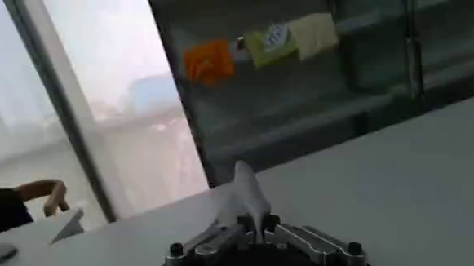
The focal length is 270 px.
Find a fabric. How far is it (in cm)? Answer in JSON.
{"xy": [313, 29], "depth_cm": 110.9}
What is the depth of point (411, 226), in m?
0.326
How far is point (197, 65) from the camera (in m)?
1.045
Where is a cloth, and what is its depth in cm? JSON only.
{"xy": [208, 59], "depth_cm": 103.9}
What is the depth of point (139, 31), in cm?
149.6
